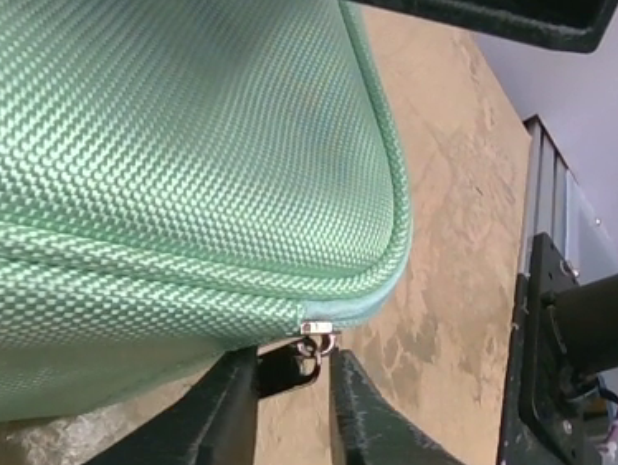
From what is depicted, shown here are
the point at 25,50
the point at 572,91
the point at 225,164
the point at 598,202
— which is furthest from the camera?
the point at 598,202

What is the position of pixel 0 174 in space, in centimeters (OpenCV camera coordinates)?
(-4.2, -0.8, 8.8)

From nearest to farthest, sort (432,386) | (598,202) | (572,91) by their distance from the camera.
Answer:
(432,386), (572,91), (598,202)

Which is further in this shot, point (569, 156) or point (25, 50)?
point (569, 156)

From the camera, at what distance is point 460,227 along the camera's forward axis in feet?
1.428

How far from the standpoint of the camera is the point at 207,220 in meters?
0.113

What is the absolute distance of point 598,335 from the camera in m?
0.428

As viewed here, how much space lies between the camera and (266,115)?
0.137m

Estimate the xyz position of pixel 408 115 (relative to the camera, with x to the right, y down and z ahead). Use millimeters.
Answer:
(68, -79, 438)

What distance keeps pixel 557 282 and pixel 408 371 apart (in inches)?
9.70

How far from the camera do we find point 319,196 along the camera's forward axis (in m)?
0.139

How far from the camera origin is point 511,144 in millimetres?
607

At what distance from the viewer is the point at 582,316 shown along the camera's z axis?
43.7 centimetres

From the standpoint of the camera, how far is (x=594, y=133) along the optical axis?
68.2cm

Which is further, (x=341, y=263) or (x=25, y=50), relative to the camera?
(x=341, y=263)

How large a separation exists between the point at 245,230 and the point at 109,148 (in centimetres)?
2.9

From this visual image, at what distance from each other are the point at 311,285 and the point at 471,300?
0.969 ft

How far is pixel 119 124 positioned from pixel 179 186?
0.014 meters

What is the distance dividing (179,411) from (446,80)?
18.49 inches

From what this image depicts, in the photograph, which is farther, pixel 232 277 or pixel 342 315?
pixel 342 315

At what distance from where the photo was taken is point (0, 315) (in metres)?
0.091

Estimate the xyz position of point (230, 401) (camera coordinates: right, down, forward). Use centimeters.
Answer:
(-1.3, 2.8, 10.8)
